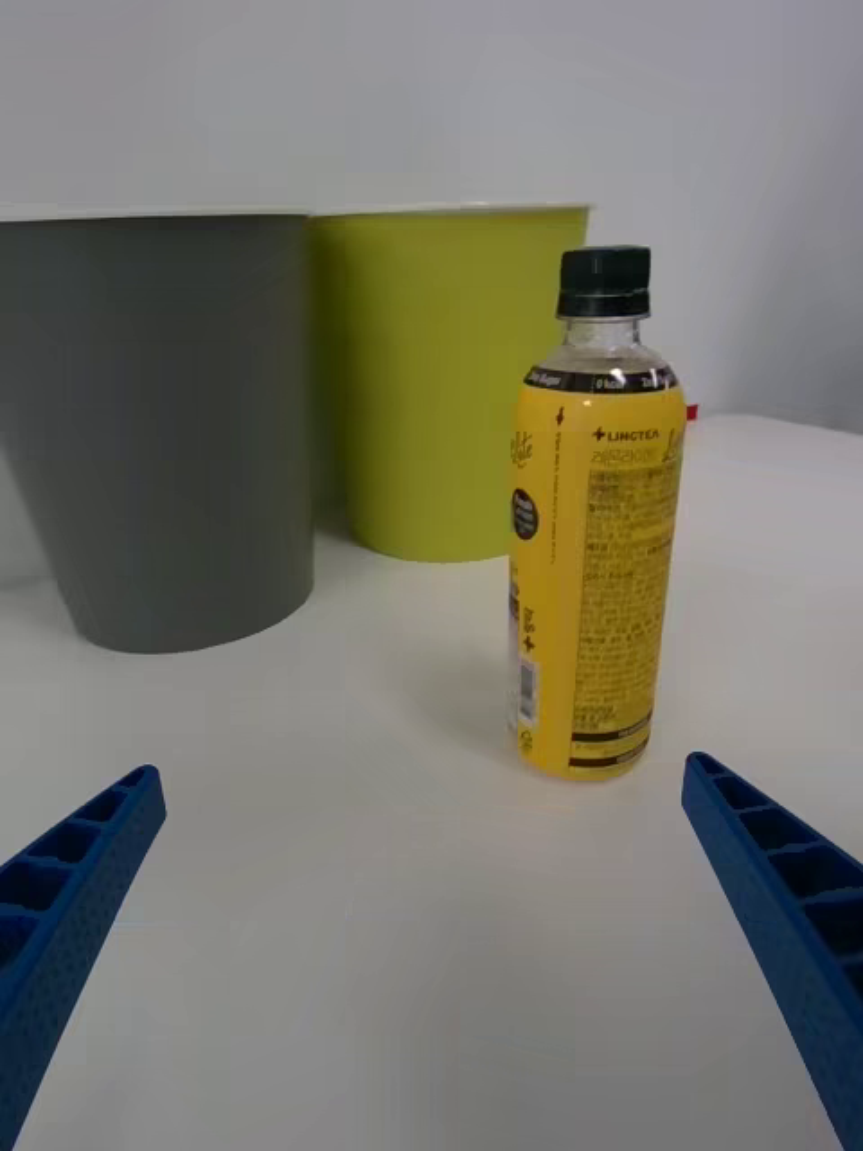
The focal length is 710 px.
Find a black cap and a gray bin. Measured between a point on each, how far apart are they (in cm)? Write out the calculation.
Black cap: pixel (585, 281), depth ≈ 23.0 cm
Gray bin: pixel (157, 418), depth ≈ 34.4 cm
Offset across the image ≈ 18.5 cm
Depth offset = 34.4 − 23.0 = 11.4 cm
Straight-line distance = √(offset across the image² + depth offset²) = √(18.5² + 11.4²) = 21.7 cm
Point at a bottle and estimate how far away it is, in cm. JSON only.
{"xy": [597, 445], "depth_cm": 23.5}
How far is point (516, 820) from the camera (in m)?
0.275
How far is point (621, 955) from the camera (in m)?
0.222
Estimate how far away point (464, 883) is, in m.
0.248
